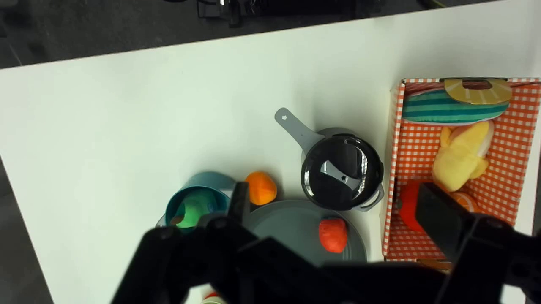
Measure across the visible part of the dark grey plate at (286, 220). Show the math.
Real span ≈ 20.5 cm
Edges: (262, 206), (366, 258)
Span in the image = √((366 - 262)² + (258 - 206)²) = 116 px
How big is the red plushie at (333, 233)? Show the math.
Real span ≈ 5.6 cm
Edges: (333, 218), (333, 252)
Span in the image = 252 - 218 = 34 px
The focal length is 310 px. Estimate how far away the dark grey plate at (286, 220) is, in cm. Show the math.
Depth = focal length · real span / span in the image = 310 · 20.5 / 116 = 54.8 cm
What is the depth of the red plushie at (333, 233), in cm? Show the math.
Depth = focal length · real span / span in the image = 310 · 5.6 / 34 = 51.1 cm
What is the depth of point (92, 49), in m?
1.306
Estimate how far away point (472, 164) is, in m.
0.458
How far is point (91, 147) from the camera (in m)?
0.539
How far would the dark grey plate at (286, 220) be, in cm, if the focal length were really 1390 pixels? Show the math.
Depth = focal length · real span / span in the image = 1390 · 20.5 / 116 = 245.6 cm
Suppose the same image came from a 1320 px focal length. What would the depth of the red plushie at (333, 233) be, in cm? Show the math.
Depth = focal length · real span / span in the image = 1320 · 5.6 / 34 = 217.4 cm
